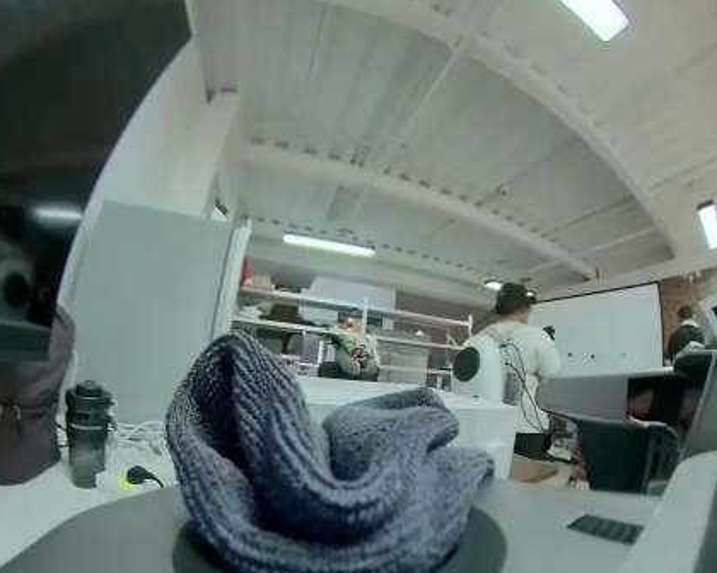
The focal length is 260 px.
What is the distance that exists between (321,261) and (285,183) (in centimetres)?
160.3

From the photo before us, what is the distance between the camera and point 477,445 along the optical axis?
31.5cm

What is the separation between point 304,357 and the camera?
2.939m

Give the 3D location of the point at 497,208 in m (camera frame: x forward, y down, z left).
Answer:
(2.949, -0.962, -1.680)

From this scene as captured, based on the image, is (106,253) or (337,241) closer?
(106,253)

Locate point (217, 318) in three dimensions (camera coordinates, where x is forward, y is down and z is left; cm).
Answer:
(77.0, 9.7, 46.4)

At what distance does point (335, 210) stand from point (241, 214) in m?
1.404

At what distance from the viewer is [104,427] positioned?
0.283 metres

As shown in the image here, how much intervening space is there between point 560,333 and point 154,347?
2706 millimetres

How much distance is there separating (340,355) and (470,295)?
394.1cm

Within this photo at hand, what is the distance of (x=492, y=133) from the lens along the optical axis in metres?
1.954

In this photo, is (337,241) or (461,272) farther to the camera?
(461,272)

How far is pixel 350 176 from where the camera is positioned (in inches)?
97.98

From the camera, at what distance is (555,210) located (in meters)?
2.740

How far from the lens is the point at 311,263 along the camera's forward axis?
4.152 metres

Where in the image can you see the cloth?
[320,476]

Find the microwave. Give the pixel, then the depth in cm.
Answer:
[482,422], 32.7 cm

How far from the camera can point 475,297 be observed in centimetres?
505.7
